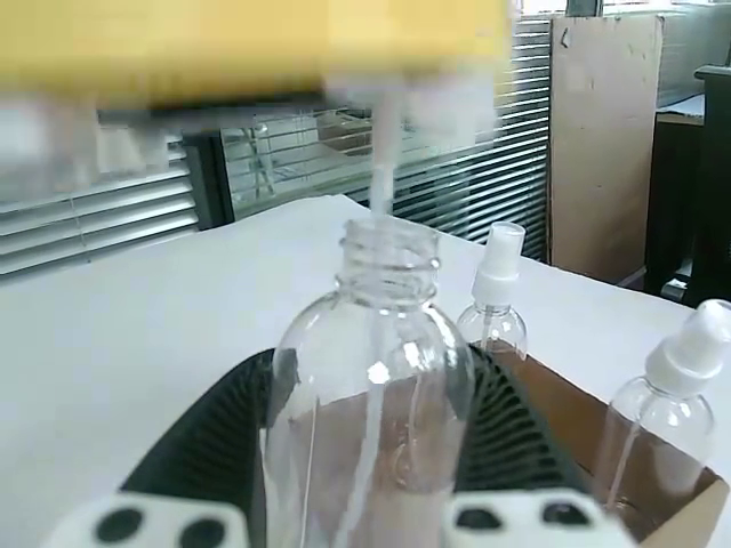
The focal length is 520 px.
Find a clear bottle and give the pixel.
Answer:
[371, 400]

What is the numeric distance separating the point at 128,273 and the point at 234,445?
0.589 metres

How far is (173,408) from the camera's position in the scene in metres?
0.395

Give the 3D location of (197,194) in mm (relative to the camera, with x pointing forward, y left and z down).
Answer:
(705, 220, -98)

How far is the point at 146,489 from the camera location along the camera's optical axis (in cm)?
7.9

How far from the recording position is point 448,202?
1022 mm

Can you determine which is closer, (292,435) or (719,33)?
(292,435)

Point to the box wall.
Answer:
(548, 394)

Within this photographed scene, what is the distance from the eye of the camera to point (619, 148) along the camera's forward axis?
1.178 metres

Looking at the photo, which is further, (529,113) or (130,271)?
(529,113)

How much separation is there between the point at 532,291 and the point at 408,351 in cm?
44.3

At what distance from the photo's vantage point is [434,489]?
0.110 metres

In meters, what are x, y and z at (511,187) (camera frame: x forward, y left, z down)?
(1.114, -0.326, -0.170)

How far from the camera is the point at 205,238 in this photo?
0.712 meters

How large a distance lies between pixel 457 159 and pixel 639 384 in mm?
833

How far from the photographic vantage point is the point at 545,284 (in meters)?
0.524

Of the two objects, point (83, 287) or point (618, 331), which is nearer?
point (618, 331)

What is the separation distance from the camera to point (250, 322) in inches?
19.71

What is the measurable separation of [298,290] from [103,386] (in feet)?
0.675
